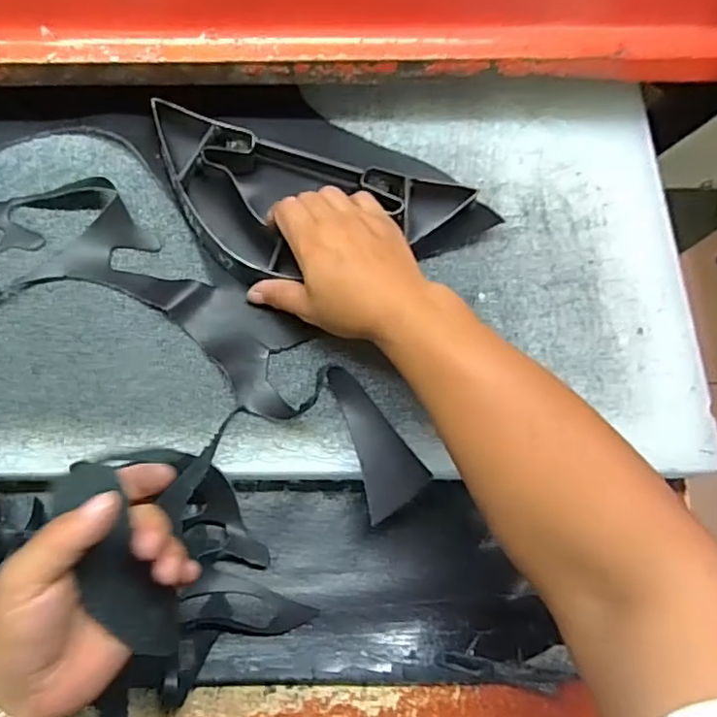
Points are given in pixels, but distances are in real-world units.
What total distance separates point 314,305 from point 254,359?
2.75 inches

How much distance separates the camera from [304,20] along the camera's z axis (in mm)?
494

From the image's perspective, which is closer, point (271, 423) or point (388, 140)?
point (271, 423)

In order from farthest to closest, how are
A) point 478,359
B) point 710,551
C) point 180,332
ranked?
point 180,332 → point 478,359 → point 710,551

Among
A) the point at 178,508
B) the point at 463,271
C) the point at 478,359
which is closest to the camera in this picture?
the point at 478,359

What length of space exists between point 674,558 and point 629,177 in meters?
0.39

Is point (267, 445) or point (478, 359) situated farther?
point (267, 445)

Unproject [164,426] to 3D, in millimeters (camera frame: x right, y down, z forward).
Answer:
(-151, 53, 434)

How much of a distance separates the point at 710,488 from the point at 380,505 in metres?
1.74

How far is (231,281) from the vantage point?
0.48m

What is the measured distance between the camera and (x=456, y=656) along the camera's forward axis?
1.424 feet

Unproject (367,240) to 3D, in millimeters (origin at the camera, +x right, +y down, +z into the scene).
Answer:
(-1, -78, 428)

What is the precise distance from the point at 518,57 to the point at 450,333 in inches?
10.35

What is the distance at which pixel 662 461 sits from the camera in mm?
506

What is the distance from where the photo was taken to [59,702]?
0.859 feet

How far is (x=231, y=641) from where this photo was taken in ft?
1.34

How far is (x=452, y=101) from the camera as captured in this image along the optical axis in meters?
0.59

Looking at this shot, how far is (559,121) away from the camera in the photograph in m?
0.60

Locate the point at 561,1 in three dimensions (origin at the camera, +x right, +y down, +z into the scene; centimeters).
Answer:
(13.8, -26.0, 51.3)

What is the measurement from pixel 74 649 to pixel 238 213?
0.35m

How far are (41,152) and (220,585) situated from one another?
0.39 m

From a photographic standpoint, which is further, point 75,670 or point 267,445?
point 267,445

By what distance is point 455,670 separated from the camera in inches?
16.93
